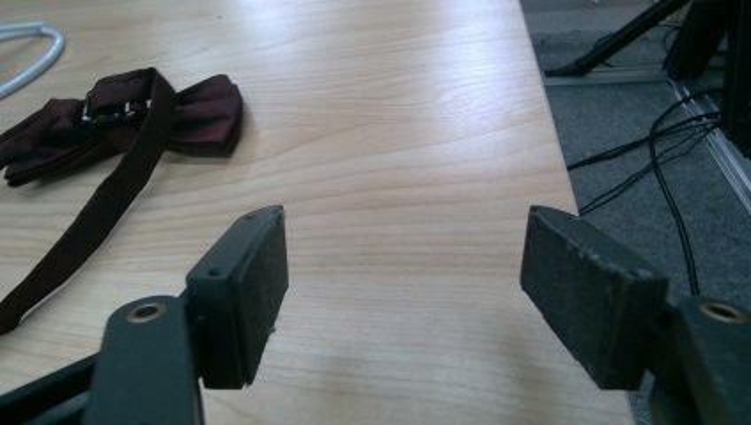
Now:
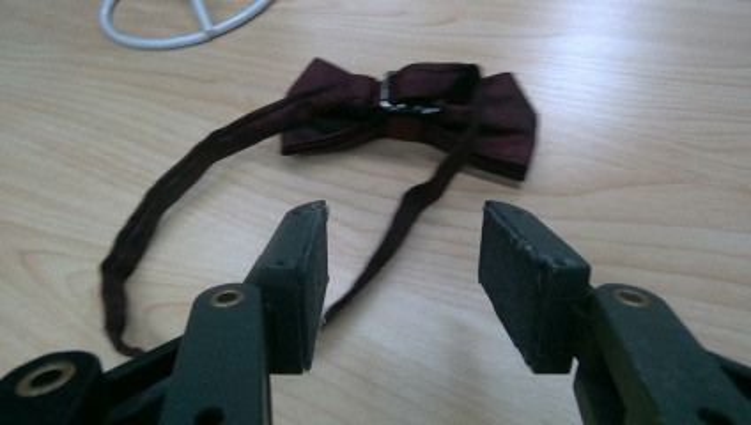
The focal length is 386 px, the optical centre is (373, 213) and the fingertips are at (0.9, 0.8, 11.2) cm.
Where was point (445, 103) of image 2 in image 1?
[137, 105]
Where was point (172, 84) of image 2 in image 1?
out of view
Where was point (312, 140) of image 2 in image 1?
[34, 166]
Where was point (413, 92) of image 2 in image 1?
[103, 101]
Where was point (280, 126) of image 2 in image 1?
[5, 160]
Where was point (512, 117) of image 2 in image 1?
[217, 107]
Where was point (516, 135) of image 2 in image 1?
[220, 121]
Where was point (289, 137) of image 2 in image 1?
[13, 168]
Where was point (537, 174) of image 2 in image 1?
[242, 148]
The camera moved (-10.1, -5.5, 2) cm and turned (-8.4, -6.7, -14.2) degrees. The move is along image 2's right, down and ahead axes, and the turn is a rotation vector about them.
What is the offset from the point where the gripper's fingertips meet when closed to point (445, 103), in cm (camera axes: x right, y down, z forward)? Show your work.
Match in image 1: (137, 105)
Lens distortion: small
Without the rotation = (137, 105) rotated by (8.4, 6.7, 14.2) degrees = (222, -1)
Shift in x = 222 - 445 = -223 px
Pixels from centre = 222 - 373 = -151 px
Depth = (focal length * move right - pixels from centre * move ahead) / shift = (386 * (-10.1) - (-151) * 2) / (-223) = (-3898.6 - (-302)) / (-223) = -3596.6 / (-223) = 16.1 cm
Right of the camera = (x - centre x) * depth / focal length = (445 - 373) * 16.1 / 386 = 3.0 cm
Down from the camera = (y - centre y) * depth / focal length = (103 - 213) * 16.1 / 386 = -4.6 cm
From the fingertips = (right, down, depth) - fingertips = (3.0, -4.6, 16.1) - (0.9, 0.8, 11.2) = (2.1, -5.4, 4.9) cm
If I closed now, would that point be between the fingertips? no
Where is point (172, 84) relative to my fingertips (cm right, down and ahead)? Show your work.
Match in image 1: out of view, so can't triangulate
Estimated depth ≈ 22.6 cm
Right of the camera ≈ -11.9 cm
Down from the camera ≈ -7.7 cm
From the fingertips = (right, down, depth) - fingertips = (-11.9, -7.7, 22.6) - (0.9, 0.8, 11.2) = (-12.8, -8.5, 11.4) cm
If I closed now, would that point be between the fingertips? no
